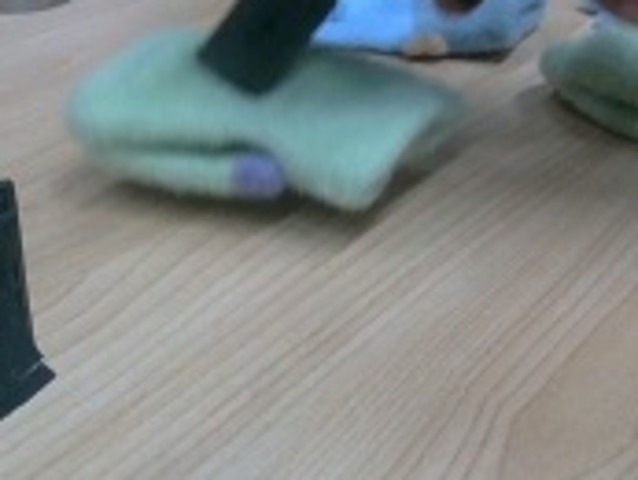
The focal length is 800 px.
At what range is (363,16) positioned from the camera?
1.207 ft

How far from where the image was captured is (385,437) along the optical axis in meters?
0.172

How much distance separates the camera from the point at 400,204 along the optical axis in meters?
0.247

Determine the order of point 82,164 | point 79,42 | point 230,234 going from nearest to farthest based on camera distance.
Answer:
1. point 230,234
2. point 82,164
3. point 79,42

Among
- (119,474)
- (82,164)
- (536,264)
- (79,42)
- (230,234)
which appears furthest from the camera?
(79,42)

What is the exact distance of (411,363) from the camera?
0.625 feet

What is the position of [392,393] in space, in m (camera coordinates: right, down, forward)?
(0.017, 0.034, 0.183)

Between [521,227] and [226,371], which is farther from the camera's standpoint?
[521,227]

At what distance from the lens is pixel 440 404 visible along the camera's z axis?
0.587ft

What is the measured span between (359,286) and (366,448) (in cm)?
5.5

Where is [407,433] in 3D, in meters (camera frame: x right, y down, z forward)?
(0.019, 0.041, 0.173)

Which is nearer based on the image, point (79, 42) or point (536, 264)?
point (536, 264)

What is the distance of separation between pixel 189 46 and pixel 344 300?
9.7 cm

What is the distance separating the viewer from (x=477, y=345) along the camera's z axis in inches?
7.61

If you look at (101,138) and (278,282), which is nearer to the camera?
(278,282)

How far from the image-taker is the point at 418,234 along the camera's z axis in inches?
9.17

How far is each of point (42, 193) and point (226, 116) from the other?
77 millimetres

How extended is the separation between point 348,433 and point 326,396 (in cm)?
1.2

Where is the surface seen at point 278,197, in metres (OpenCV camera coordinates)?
(-0.013, -0.014, 0.257)

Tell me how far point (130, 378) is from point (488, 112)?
16.9cm

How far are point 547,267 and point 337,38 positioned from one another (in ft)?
0.586

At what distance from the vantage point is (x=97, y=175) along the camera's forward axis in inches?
10.91

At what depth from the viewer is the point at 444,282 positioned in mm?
214
